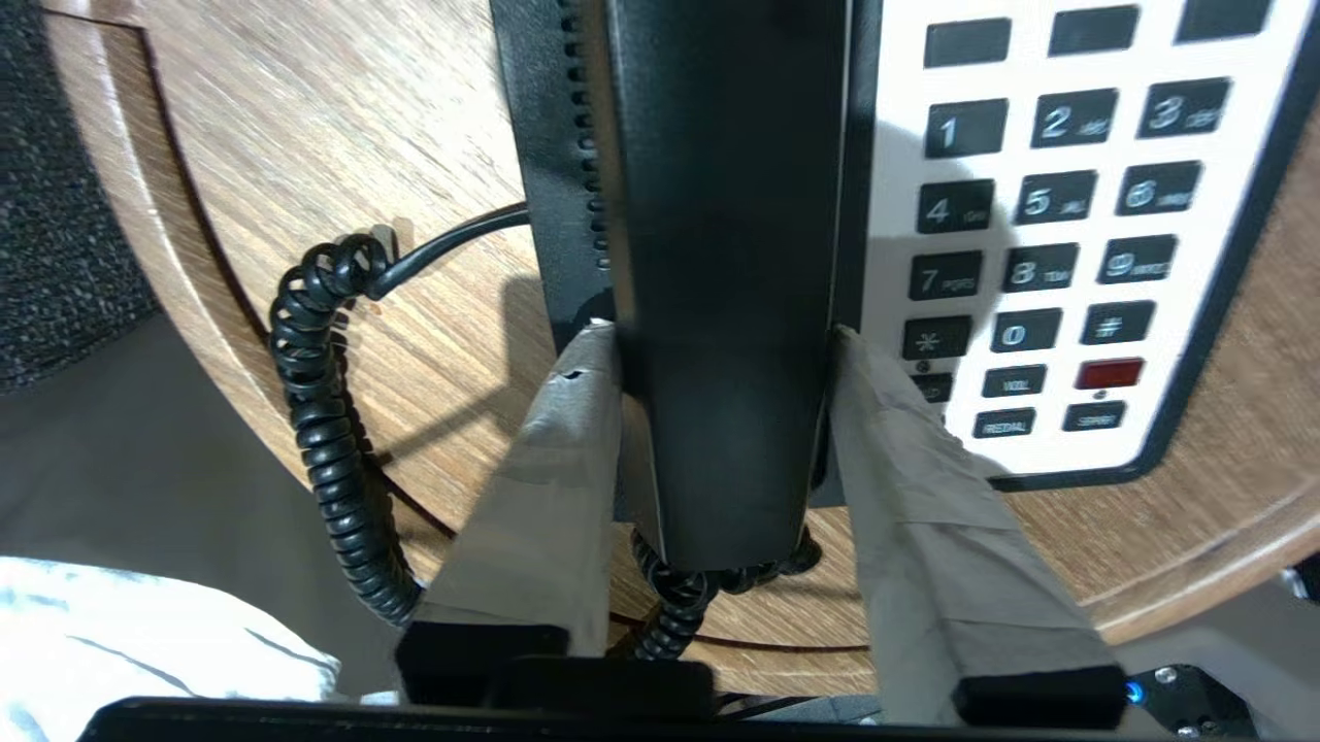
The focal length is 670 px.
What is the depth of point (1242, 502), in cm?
20.3
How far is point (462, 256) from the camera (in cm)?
19.1
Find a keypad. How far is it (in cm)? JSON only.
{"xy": [1056, 192], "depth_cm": 13.6}
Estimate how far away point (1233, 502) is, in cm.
20.3
